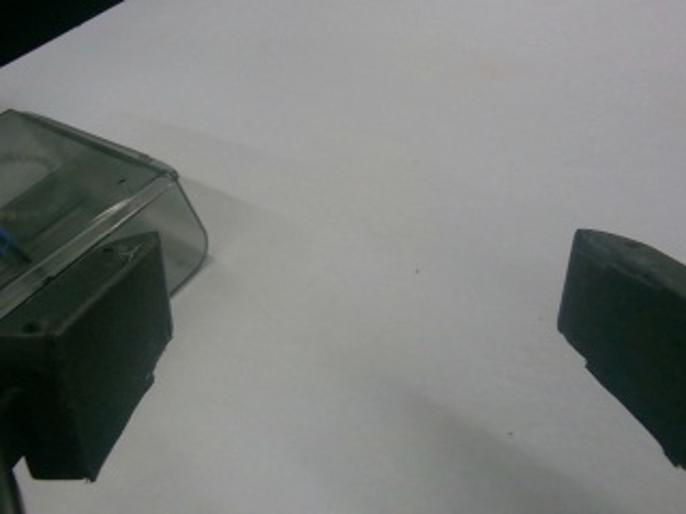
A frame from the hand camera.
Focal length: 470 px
Depth estimate for the surface at <517, 442>, please. I need it in metres. Just the number.
=> 0.136
Check whether the distance from the camera to the surface at <397, 465> exceeds 0.1 m. Return a boolean.
=> true
need distance the surface at <33, 335> to the surface at <564, 69>
I need it in metres. Just the number.
=> 0.287
depth of the surface at <509, 236>
I need it in metres. Just the number.
=> 0.192
What's the camera depth reading for the surface at <249, 322> (metres)? Just the number.
=> 0.189
How far from the surface at <397, 465> is the surface at <249, 322> (metres)? Just the number.
=> 0.082
How far is the surface at <564, 69> from me, looking through this camera (metres)? Just the number.
=> 0.264
